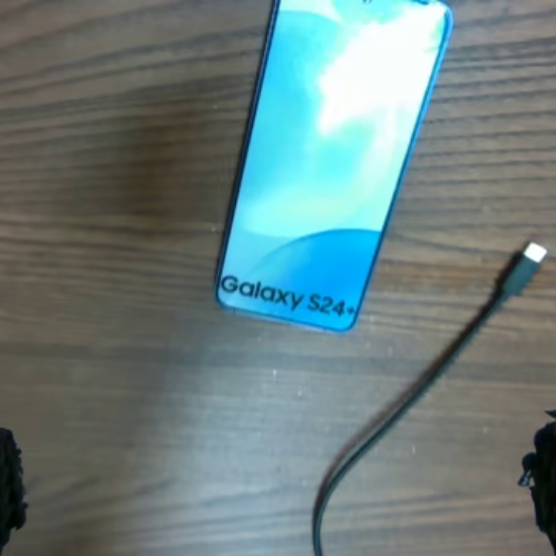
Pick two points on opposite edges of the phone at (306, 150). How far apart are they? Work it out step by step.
Real span ≈ 7.5 cm
Edges: (245, 137), (404, 171)
Apparent span = √((404 - 245)² + (171 - 137)²) = 163 px
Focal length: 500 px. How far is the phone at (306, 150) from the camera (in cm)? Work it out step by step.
Depth = focal length × real span / apparent span = 500 × 7.5 / 163 = 23.0 cm
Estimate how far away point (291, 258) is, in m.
0.25
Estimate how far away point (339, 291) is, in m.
0.26
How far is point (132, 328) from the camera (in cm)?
27.3
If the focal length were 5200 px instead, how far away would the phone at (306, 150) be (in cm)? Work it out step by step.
Depth = focal length × real span / apparent span = 5200 × 7.5 / 163 = 239.3 cm
